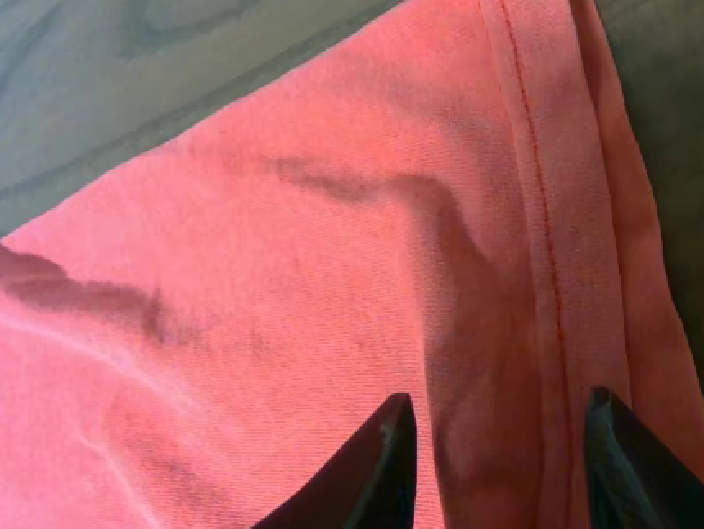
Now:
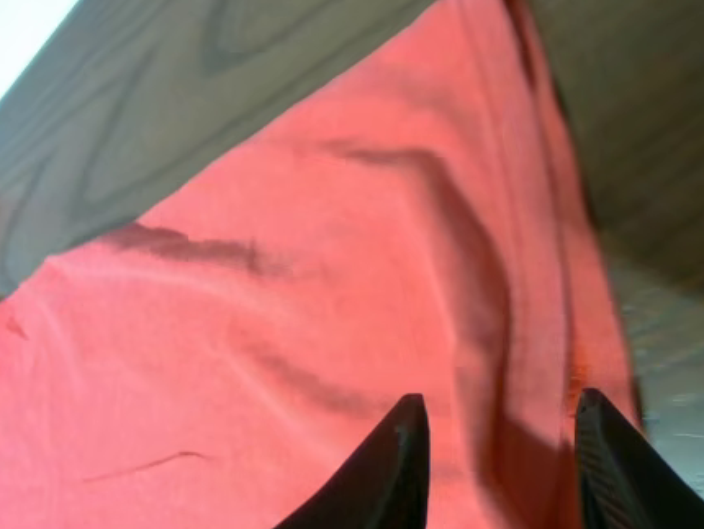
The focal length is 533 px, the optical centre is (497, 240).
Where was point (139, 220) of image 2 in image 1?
[3, 241]
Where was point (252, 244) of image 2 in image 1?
[157, 294]
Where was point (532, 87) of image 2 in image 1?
[598, 101]
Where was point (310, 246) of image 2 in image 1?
[238, 303]
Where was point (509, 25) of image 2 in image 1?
[566, 8]
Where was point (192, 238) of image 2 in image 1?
[72, 275]
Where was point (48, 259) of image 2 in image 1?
out of view
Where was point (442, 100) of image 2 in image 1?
[454, 110]
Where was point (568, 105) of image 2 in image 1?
[655, 132]
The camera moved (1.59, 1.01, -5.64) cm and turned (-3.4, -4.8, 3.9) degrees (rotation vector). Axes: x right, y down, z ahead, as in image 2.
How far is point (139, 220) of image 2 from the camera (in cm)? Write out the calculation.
In image 1: (3, 241)
Lens distortion: too large to triangulate
Estimated depth ≈ 25.8 cm
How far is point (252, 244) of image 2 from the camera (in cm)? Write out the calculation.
In image 1: (157, 294)
Lens distortion: small
Without the rotation = (157, 294) rotated by (3.4, 4.8, -3.9) degrees = (221, 281)
Shift in y = 281 − 244 = 37 px
Pixels from centre = 281 − 240 = 41 px
Depth = (focal length × move down − pixels from centre × move ahead) / shift = (533 × 1.01 − 41 × (-5.64)) / 37 = (538.33 − (-231.24)) / 37 = 769.57 / 37 = 20.8 cm
